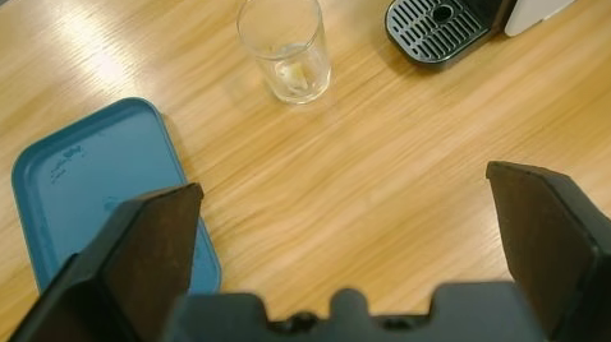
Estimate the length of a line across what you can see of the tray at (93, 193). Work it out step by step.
True size ≈ 17.5 cm
Opposite edges: (22, 228), (163, 121)
Apparent size = √((163 - 22)² + (228 - 121)²) = 177 px
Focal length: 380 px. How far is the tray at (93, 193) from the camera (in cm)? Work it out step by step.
Distance = focal length × true size / apparent size = 380 × 17.5 / 177 = 37.6 cm
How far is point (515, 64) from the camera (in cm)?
37.2
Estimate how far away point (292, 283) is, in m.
0.35
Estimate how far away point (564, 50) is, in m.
0.37
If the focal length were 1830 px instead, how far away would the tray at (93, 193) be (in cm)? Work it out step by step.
Distance = focal length × true size / apparent size = 1830 × 17.5 / 177 = 180.9 cm
